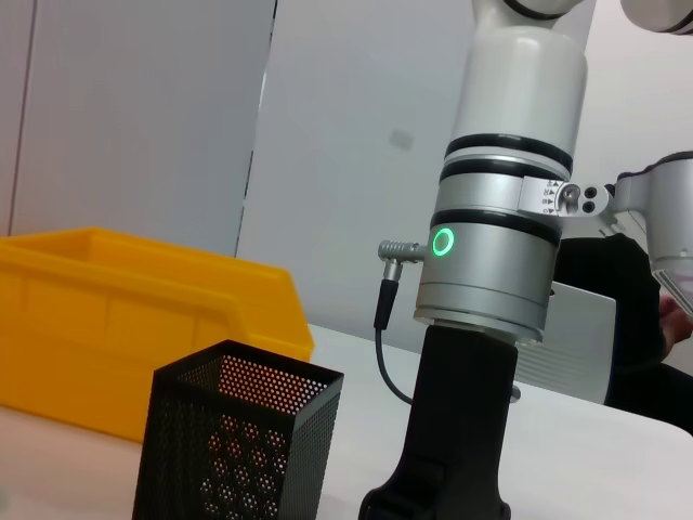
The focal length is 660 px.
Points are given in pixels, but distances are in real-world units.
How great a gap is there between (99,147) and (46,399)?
0.833 feet

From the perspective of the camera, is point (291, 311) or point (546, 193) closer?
point (546, 193)

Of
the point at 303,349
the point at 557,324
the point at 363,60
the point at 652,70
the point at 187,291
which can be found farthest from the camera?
the point at 652,70

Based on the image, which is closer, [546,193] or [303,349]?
[546,193]

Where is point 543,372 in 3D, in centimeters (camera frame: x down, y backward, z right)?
(27.7, -168.8, 51.8)

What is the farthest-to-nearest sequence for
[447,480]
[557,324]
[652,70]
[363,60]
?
1. [652,70]
2. [557,324]
3. [363,60]
4. [447,480]

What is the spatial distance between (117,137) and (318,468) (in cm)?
42.8

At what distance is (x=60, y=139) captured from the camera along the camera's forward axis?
57.1cm

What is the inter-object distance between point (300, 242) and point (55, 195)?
39.0cm

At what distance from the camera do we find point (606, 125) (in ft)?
6.471

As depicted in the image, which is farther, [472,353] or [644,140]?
[644,140]

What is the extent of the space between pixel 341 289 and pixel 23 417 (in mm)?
503

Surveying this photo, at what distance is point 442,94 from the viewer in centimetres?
86.0

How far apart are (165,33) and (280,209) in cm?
30.4

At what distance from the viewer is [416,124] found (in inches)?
34.28

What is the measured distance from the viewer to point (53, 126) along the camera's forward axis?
22.07 inches

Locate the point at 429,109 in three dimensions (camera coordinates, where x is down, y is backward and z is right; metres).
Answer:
(-0.201, -0.866, 0.118)

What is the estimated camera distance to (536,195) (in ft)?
1.075

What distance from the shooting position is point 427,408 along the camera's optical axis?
332 millimetres

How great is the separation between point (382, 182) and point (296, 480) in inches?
24.40

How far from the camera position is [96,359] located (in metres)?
0.457

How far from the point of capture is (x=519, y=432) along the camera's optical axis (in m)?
0.624

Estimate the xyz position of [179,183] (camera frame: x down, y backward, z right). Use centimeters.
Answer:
(-9.2, -76.1, -18.4)
